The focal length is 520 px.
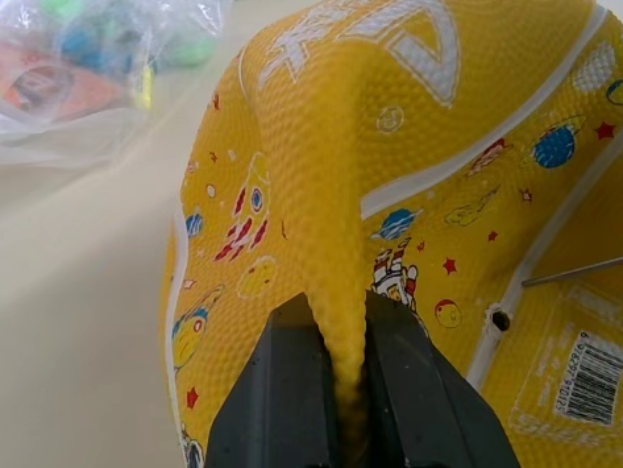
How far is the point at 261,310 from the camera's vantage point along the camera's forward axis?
4.16 inches

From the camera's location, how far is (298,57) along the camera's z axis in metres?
0.093

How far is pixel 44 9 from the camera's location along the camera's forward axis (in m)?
0.385

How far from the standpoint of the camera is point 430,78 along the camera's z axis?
10.1cm

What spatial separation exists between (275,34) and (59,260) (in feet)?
0.661

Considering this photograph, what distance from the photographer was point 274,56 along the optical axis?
0.337 feet

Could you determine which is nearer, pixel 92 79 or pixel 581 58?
pixel 581 58

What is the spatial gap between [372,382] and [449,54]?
7.0 cm

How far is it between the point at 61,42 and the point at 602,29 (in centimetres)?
35.6

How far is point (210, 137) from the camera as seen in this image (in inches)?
6.04

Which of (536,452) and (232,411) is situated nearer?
(232,411)

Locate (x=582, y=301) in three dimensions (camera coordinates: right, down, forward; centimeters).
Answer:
(8.8, 2.2, 17.1)

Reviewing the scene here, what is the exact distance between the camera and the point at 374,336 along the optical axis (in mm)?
70

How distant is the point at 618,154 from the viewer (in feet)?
0.536

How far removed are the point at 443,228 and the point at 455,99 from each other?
0.149ft

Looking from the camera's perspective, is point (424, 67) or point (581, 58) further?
point (581, 58)

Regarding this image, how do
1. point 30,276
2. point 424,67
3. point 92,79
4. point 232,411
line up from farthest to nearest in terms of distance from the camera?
1. point 92,79
2. point 30,276
3. point 424,67
4. point 232,411

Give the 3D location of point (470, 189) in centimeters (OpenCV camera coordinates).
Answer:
(4.2, -1.1, 13.9)

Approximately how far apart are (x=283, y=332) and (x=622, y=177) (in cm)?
13.9

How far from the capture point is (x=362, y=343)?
71mm

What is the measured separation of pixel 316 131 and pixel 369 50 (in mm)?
22

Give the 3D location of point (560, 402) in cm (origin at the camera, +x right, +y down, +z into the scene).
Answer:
(7.0, 4.8, 14.7)

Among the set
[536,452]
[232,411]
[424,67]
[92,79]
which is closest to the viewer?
[232,411]
